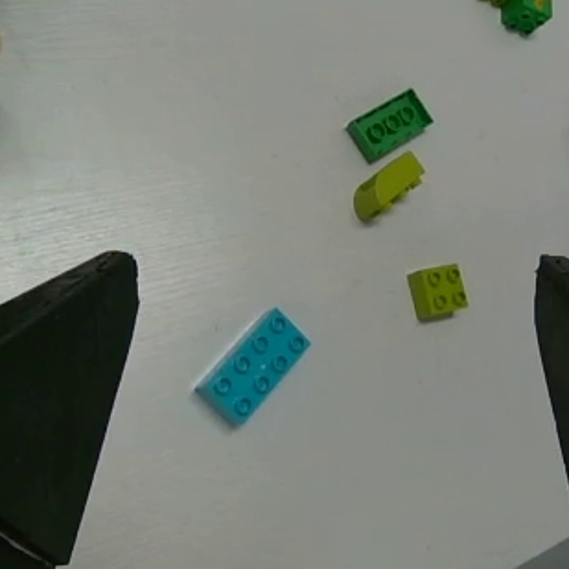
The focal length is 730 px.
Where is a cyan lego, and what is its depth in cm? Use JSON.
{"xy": [267, 352], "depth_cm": 42.4}
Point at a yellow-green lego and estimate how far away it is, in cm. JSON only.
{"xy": [402, 174], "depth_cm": 49.6}
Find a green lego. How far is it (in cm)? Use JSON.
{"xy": [398, 118], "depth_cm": 53.5}
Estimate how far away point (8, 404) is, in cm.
9.8
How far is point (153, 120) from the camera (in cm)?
45.6
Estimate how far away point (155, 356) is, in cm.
41.1
